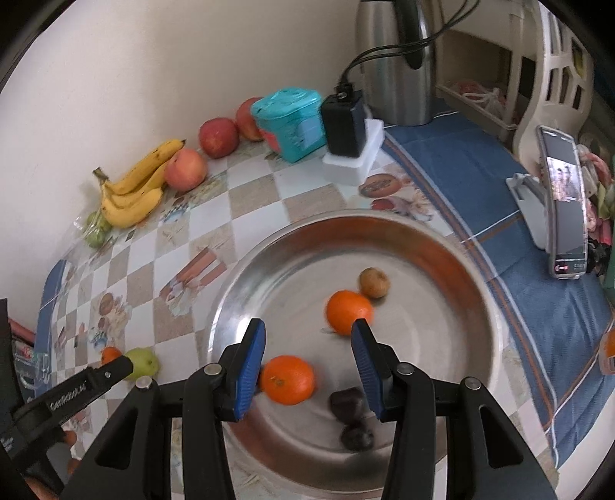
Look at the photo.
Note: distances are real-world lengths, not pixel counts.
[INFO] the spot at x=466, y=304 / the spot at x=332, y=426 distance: 14 centimeters
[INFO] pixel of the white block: x=355, y=168
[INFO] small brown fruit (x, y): x=374, y=283
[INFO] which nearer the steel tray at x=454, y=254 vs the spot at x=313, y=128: the steel tray at x=454, y=254
